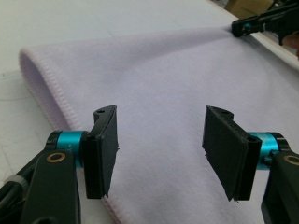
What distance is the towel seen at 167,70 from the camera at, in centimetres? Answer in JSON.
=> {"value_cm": 21.0}
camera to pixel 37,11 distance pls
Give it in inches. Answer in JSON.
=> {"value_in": 8.6}
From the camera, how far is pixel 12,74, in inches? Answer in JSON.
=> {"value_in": 6.0}
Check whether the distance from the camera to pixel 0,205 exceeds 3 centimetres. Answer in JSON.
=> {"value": true}
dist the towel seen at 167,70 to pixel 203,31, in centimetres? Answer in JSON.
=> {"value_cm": 12.3}
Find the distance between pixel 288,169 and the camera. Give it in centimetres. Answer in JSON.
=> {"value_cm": 6.4}
